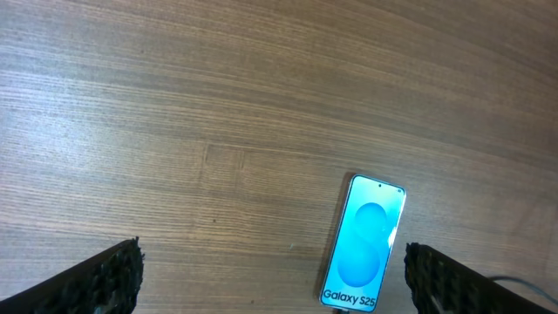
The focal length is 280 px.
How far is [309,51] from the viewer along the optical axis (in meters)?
0.307

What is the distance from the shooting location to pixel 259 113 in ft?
0.964

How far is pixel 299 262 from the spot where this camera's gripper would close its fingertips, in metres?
0.224

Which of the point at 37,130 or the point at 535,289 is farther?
the point at 535,289

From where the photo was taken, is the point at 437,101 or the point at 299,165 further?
the point at 437,101

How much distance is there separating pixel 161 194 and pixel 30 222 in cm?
11.0

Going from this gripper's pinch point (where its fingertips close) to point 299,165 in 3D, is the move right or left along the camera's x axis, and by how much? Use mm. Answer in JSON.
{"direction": "right", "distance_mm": 22}

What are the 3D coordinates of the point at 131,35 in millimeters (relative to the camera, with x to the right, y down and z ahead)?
(-140, -116, 265)

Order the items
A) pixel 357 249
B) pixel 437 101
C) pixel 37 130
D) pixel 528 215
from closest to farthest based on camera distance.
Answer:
pixel 37 130 < pixel 357 249 < pixel 437 101 < pixel 528 215

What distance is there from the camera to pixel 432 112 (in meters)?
0.346

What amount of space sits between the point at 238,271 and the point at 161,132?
0.521 ft

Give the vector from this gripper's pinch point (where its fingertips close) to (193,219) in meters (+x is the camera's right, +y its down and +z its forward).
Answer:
(-0.084, 0.027, 0.182)

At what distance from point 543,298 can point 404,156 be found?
0.298 metres

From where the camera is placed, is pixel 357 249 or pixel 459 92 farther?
pixel 459 92

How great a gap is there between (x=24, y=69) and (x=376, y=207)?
36.3cm

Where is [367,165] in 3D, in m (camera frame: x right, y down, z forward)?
(0.100, 0.008, 0.324)

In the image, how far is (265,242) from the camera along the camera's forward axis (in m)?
0.295

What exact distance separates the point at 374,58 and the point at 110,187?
12.19 inches

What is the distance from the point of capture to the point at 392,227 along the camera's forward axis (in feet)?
1.056

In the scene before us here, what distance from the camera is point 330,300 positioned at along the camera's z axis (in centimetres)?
30.4

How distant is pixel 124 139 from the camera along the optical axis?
0.862 feet

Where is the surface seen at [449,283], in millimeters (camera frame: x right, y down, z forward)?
(46, 35, 77)

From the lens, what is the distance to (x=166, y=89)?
0.272m

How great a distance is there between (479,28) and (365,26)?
166 millimetres

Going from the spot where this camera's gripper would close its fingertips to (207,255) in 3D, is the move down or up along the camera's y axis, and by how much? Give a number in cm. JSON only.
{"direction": "down", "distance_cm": 6.4}

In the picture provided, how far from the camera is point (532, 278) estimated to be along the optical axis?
385 mm

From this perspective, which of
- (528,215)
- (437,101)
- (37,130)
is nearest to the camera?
(37,130)
